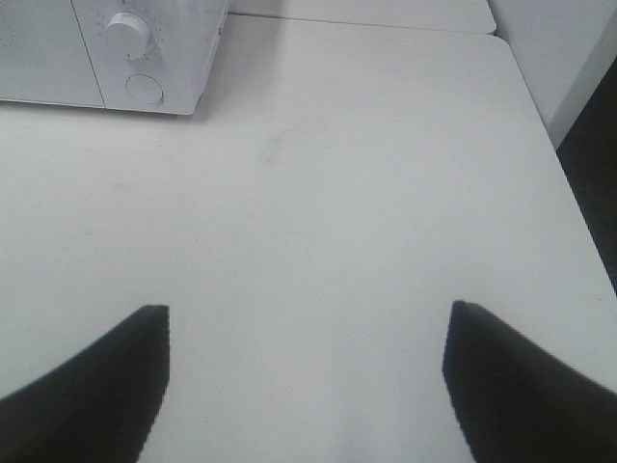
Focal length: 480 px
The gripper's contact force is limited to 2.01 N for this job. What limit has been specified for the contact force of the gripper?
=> The contact force is limited to 2.01 N.
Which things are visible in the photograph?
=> A grey appliance with a round knob, a broad white surface with pale edges, and two dark gripper fingers are visible.
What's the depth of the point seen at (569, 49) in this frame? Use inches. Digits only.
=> 21.2
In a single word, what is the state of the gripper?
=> Open
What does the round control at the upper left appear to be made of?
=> Grey plastic, apparently
